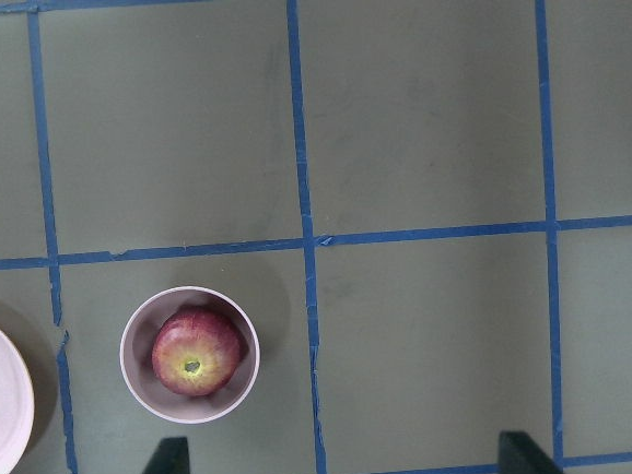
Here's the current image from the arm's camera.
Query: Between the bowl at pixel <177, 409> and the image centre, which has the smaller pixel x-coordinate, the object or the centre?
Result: the object
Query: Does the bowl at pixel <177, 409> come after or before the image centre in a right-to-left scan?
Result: after
